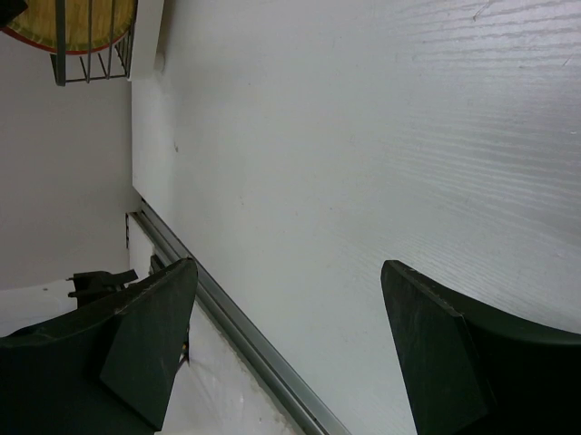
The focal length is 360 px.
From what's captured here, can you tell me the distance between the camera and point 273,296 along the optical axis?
34.4cm

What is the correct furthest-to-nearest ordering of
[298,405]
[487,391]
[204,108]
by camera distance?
[204,108] → [298,405] → [487,391]

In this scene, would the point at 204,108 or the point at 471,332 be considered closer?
the point at 471,332

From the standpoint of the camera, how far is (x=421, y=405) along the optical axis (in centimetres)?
10.4

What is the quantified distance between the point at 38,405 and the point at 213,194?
0.386m

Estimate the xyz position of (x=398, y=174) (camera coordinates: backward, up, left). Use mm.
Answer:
(-215, 25, -67)

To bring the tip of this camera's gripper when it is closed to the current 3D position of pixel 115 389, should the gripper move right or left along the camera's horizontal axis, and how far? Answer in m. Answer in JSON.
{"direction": "left", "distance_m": 0.040}

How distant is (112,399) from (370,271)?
186 millimetres

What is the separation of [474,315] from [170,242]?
1.904 ft

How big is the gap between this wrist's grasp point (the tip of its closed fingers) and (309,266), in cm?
14.9

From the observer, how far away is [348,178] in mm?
250

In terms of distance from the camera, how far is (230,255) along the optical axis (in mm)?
414

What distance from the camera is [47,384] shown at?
6.0 cm

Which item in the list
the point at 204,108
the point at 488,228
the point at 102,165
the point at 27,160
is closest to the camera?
the point at 488,228

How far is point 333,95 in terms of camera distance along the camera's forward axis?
0.838ft

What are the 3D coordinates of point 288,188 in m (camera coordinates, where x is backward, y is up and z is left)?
(-0.310, 0.024, -0.001)

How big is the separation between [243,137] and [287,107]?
0.261ft

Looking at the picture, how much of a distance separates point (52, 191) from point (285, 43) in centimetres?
64.8

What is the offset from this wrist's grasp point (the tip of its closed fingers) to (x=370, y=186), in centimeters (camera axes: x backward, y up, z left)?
(-8.5, 4.0, -5.5)

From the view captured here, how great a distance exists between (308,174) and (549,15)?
174 millimetres

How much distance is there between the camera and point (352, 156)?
245 millimetres

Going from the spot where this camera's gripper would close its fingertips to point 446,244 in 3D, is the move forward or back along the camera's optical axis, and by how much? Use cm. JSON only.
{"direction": "forward", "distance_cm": 4.5}

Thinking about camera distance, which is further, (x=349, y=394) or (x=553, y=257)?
(x=349, y=394)

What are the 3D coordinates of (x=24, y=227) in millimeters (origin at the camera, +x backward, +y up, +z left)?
(-717, -24, 534)

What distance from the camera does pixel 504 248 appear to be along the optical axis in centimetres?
17.0

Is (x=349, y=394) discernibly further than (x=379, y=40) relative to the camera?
Yes

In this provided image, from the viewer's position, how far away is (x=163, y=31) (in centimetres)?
53.7
